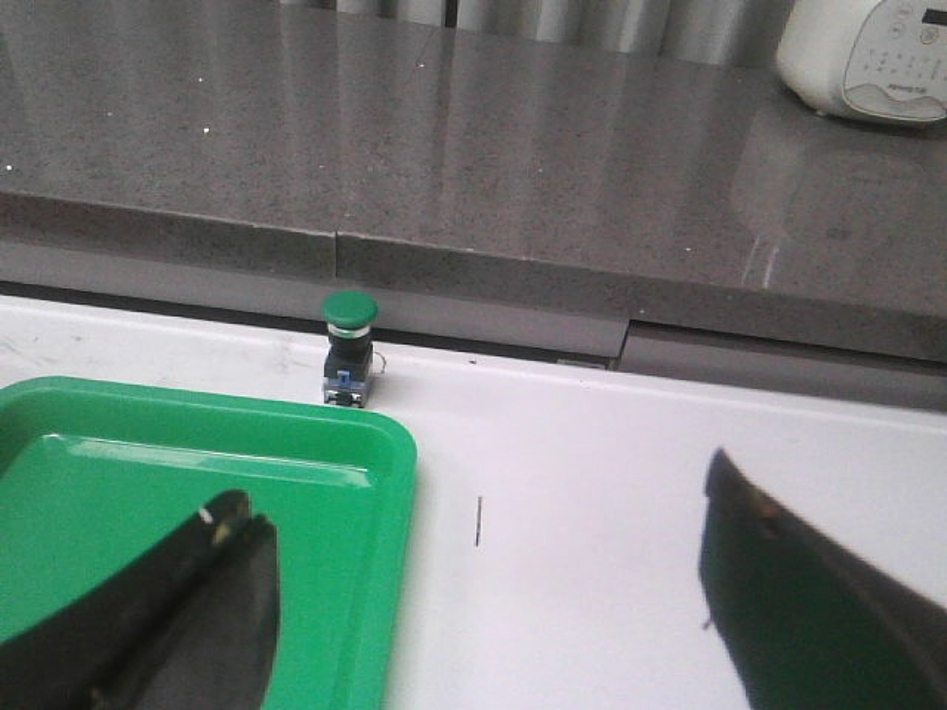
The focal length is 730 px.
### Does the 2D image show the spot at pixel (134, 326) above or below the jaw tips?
Above

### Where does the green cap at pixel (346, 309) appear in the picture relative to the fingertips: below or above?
Above

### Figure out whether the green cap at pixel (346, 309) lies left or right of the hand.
Left

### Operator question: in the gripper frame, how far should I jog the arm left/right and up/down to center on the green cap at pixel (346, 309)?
8.6 cm to the left, 8.1 cm down

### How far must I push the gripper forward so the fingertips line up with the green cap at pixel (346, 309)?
About 36.0 cm

